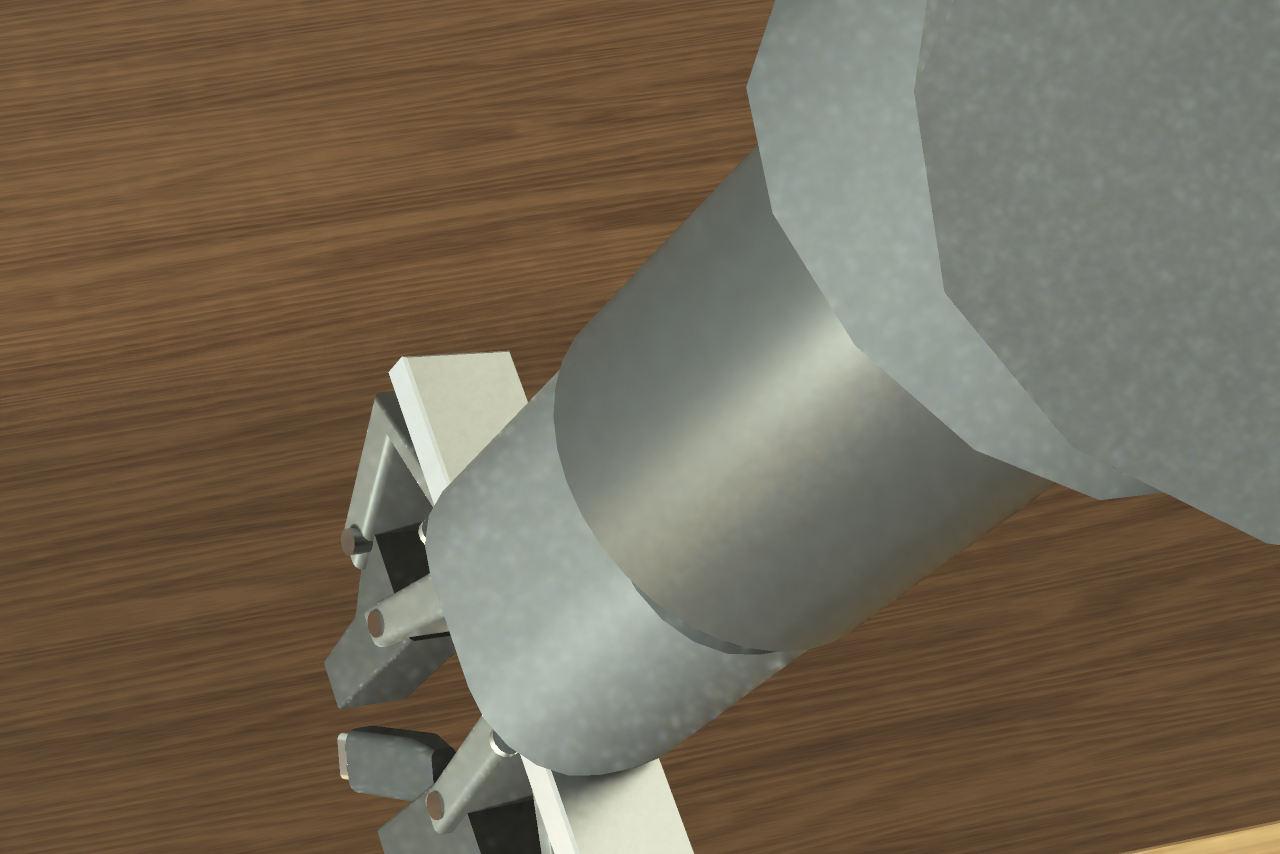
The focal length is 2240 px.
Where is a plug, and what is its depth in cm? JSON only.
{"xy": [392, 761], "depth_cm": 37.7}
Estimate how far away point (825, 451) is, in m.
0.259
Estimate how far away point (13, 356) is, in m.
1.881
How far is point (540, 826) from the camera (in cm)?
33.4
